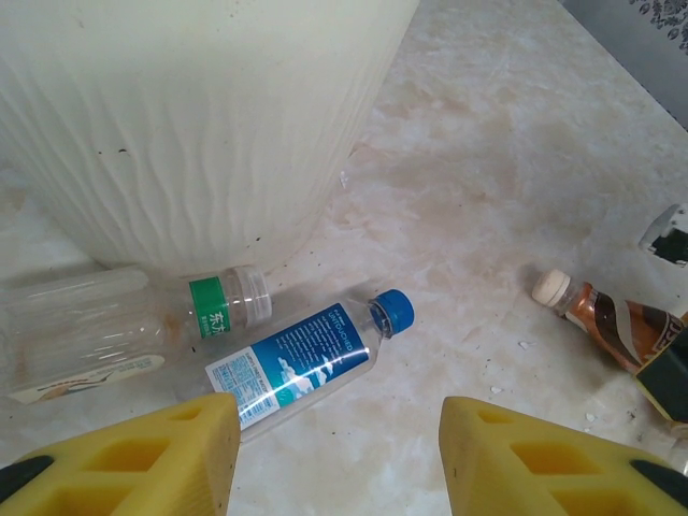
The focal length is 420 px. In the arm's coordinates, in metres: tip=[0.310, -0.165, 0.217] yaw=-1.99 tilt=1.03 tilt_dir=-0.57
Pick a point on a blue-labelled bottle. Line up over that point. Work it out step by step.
Blue-labelled bottle: at (320, 349)
Where the gripper would land: (260, 482)
Gap right in the picture: about 0.024 m
Gap up in the picture: about 0.067 m
Picture right, in the arm's axes = (cos(yaw), sin(yaw)) = (cos(-1.99), sin(-1.99)) = (-0.407, -0.913)
Picture up, in the arm's axes = (-sin(yaw), cos(yaw)) = (0.913, -0.407)
Move = gap right * picture right + gap up * picture up = 0.024 * (-0.407, -0.913) + 0.067 * (0.913, -0.407) = (0.051, -0.049) m
New position = tip + move = (0.310, -0.165) + (0.051, -0.049) = (0.361, -0.214) m
Distance to move = sqrt(0.051^2 + (-0.049)^2) = 0.071 m
Lined up before moving (within 0.02 m)? 0.071 >= 0.02, so no
